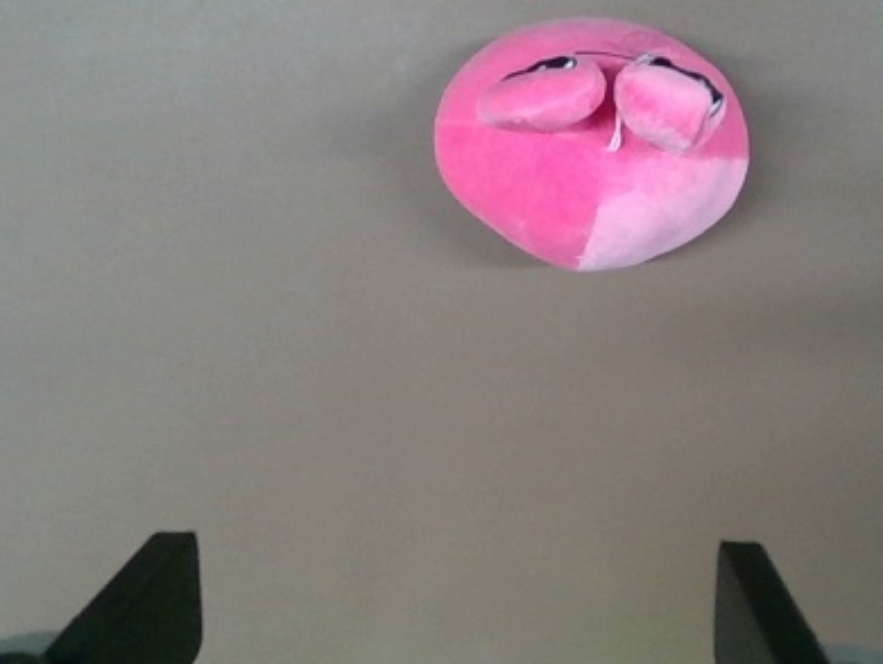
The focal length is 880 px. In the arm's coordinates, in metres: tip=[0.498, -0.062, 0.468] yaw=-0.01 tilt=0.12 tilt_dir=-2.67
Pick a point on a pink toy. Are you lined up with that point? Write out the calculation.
Pink toy: pixel (589, 134)
Spot straight below the gripper: (565, 266)
Gap right in the picture ≈ 0.019 m
Gap up in the picture ≈ 0.085 m
Picture right, in the arm's axes = (cos(yaw), sin(yaw)) = (cos(-0.01), sin(-0.01)) = (1.000, -0.010)
Picture up, in the arm's axes = (-sin(yaw), cos(yaw)) = (0.010, 1.000)
Move = gap right × picture right + gap up × picture up = 0.019 × (1.000, -0.010) + 0.085 × (0.010, 1.000) = (0.020, 0.085) m
New position = tip + move = (0.498, -0.062) + (0.020, 0.085) = (0.518, 0.023) m
Distance to move = √(0.020² + 0.085²) = 0.087 m
Lined up (within 0.02 m)? 0.087 ≥ 0.02, so no
